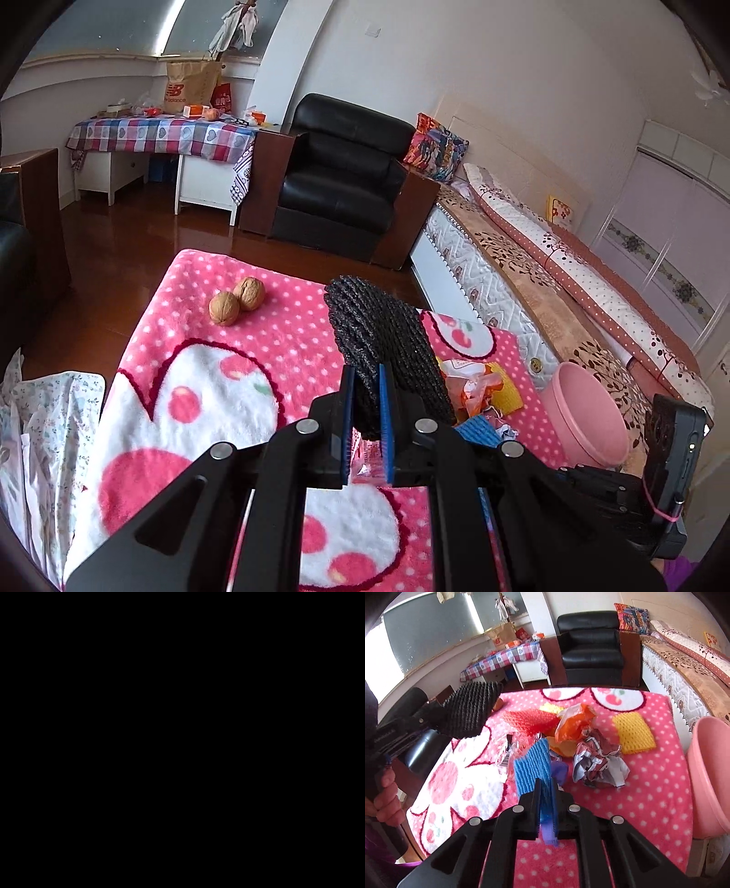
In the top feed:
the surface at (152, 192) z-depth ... 133.6 centimetres
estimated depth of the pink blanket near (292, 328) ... 29.7 centimetres
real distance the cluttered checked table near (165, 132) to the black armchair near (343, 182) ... 98.3 centimetres
